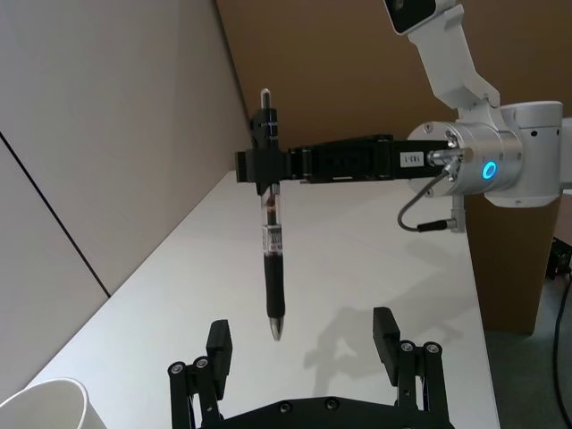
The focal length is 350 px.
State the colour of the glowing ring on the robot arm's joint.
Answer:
Bright blue
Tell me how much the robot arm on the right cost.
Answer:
I can't tell the robot arm's price from the photo.
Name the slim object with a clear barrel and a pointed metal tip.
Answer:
It is a pen.
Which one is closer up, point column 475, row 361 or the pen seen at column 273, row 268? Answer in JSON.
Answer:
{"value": "pen seen at column 273, row 268"}
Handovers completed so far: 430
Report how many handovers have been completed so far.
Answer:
430 handovers
